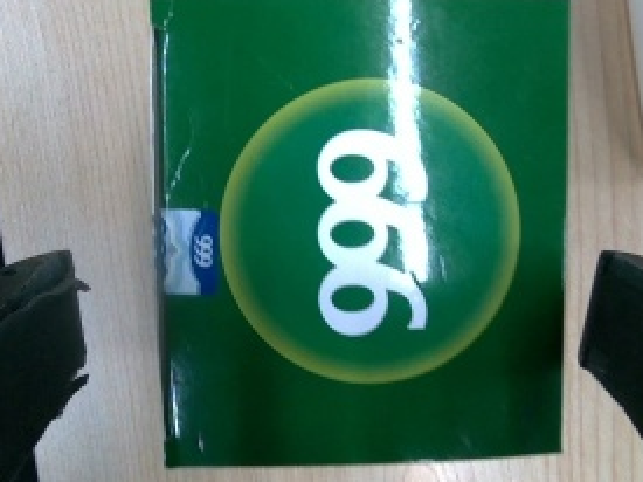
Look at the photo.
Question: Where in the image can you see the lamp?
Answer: Not visible

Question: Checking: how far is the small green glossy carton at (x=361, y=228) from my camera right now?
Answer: 90 mm

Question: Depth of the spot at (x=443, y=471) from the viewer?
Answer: 176 mm

